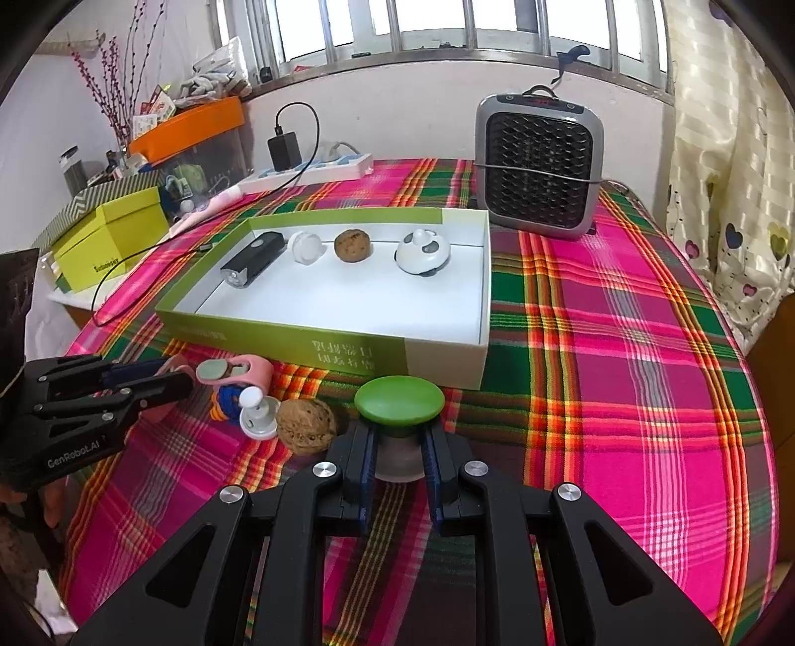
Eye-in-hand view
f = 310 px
1. Of the right or left border of the picture, which does the grey fan heater sit nearer to?
right
2. If the robot was trying to centre the grey fan heater, did its aim overshoot to the left?
yes
3. Suppose a radar at the camera lens pinged once. Would the echo off the grey fan heater arrive after the echo off the green-topped knob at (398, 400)?
yes
4. Which of the green-topped knob or the grey fan heater survives longer if the picture is cropped upward from its bottom?
the grey fan heater
